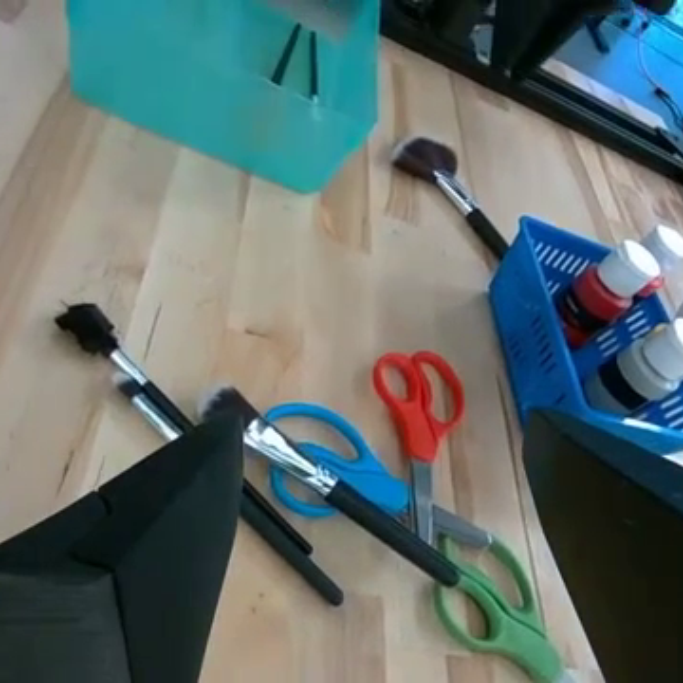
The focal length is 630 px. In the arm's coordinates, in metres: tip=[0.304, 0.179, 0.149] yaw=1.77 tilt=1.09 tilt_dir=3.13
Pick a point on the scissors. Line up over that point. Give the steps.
Scissors: pixel (422, 429)
Going straight down, the gripper lands at: (203, 658)
Offset right in the image ≈ 0.098 m
Offset up in the image ≈ 0.117 m
Image right, in the arm's axes = (cos(yaw), sin(yaw)) = (cos(1.77), sin(1.77)) = (-0.198, 0.980)
Image up, in the arm's axes = (-sin(yaw), cos(yaw)) = (-0.980, -0.198)
Move = offset right × image right + offset up × image up = 0.098 × (-0.198, 0.980) + 0.117 × (-0.980, -0.198) = (-0.134, 0.073) m
Target = tip + move = (0.304, 0.179) + (-0.134, 0.073) = (0.170, 0.252) m
Distance to move = √((-0.134)² + 0.073²) = 0.153 m
Already lined up (within 0.02 m)? 0.153 ≥ 0.02, so no
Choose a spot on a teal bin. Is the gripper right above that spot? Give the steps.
Teal bin: pixel (173, 57)
Going straight down, the gripper lands at: (203, 658)
Offset right in the image ≈ -0.072 m
Offset up in the image ≈ 0.281 m
Image right, in the arm's axes = (cos(yaw), sin(yaw)) = (cos(1.77), sin(1.77)) = (-0.198, 0.980)
Image up, in the arm's axes = (-sin(yaw), cos(yaw)) = (-0.980, -0.198)
Move = offset right × image right + offset up × image up = -0.072 × (-0.198, 0.980) + 0.281 × (-0.980, -0.198) = (-0.261, -0.126) m
Target = tip + move = (0.304, 0.179) + (-0.261, -0.126) = (0.043, 0.053) m
Distance to move = √((-0.261)² + (-0.126)²) = 0.290 m
Lined up (within 0.02 m)? 0.290 ≥ 0.02, so no
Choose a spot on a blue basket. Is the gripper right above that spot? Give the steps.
Blue basket: pixel (674, 425)
Going straight down, the gripper lands at: (203, 658)
Offset right in the image ≈ 0.260 m
Offset up in the image ≈ 0.143 m
Image right, in the arm's axes = (cos(yaw), sin(yaw)) = (cos(1.77), sin(1.77)) = (-0.198, 0.980)
Image up, in the arm's axes = (-sin(yaw), cos(yaw)) = (-0.980, -0.198)
Move = offset right × image right + offset up × image up = 0.260 × (-0.198, 0.980) + 0.143 × (-0.980, -0.198) = (-0.192, 0.226) m
Target = tip + move = (0.304, 0.179) + (-0.192, 0.226) = (0.112, 0.405) m
Distance to move = √((-0.192)² + 0.226²) = 0.297 m
Lined up (within 0.02 m)? 0.297 ≥ 0.02, so no
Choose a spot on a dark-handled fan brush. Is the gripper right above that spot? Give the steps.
Dark-handled fan brush: pixel (433, 566)
Going straight down, the gripper lands at: (203, 658)
Offset right in the image ≈ 0.089 m
Offset up in the image ≈ 0.039 m
Image right, in the arm's axes = (cos(yaw), sin(yaw)) = (cos(1.77), sin(1.77)) = (-0.198, 0.980)
Image up, in the arm's axes = (-sin(yaw), cos(yaw)) = (-0.980, -0.198)
Move = offset right × image right + offset up × image up = 0.089 × (-0.198, 0.980) + 0.039 × (-0.980, -0.198) = (-0.056, 0.079) m
Target = tip + move = (0.304, 0.179) + (-0.056, 0.079) = (0.248, 0.258) m
Distance to move = √((-0.056)² + 0.079²) = 0.097 m
Lined up (within 0.02 m)? 0.097 ≥ 0.02, so no
